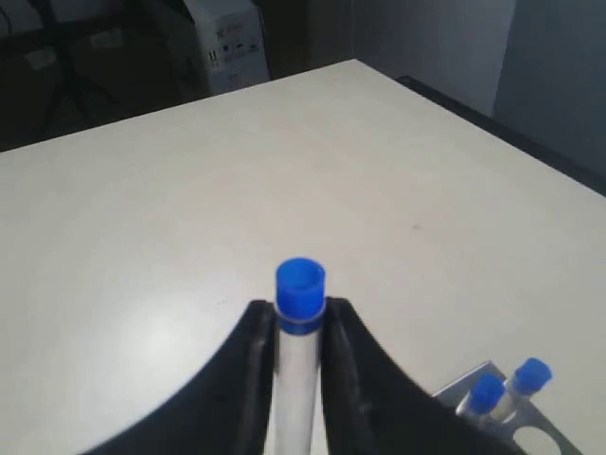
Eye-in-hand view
Input: Distance of pixel 471,45 from the lens?
Output: 102.6 cm.
Input: Now find how far pixel 316,136 is from pixel 336,161.
Output: 6.6 cm.
Input: Is pixel 336,161 nearer than 30 cm to the camera or not? Answer yes or no.
Output: No.
Input: Would you say pixel 401,168 sits under 70 cm away from the camera? Answer yes or no.
Output: Yes.
Input: please estimate depth for pixel 316,136
Output: 62.3 cm.
Input: Assess if pixel 415,71 is at a larger distance from the camera than pixel 383,326. Answer yes or no.
Output: Yes.
Input: distance from camera to pixel 21,191?
Output: 56.7 cm.
Input: Kindly provide the distance between pixel 471,45 and pixel 415,71.
Output: 22.7 cm.
